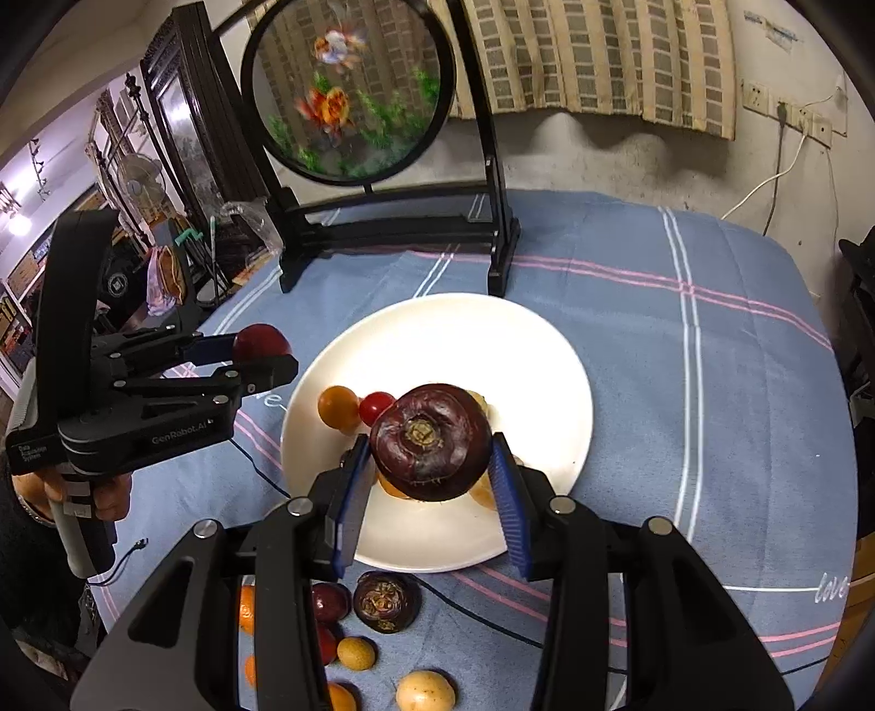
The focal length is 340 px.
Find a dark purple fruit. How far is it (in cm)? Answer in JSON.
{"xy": [432, 440], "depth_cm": 10.9}
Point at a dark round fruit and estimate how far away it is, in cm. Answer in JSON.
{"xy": [387, 601], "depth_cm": 17.5}
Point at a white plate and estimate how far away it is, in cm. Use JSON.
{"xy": [490, 347], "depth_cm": 30.7}
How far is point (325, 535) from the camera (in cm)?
6.9
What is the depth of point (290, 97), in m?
0.31
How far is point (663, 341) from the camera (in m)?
0.26
